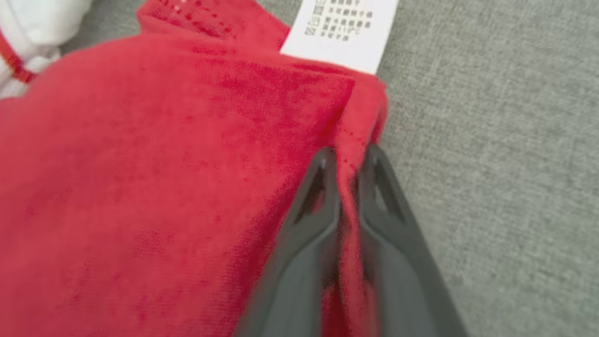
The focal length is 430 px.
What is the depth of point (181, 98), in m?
0.10
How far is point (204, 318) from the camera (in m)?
0.08
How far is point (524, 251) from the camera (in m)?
0.09
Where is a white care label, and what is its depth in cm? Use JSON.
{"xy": [345, 16], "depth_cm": 11.1}
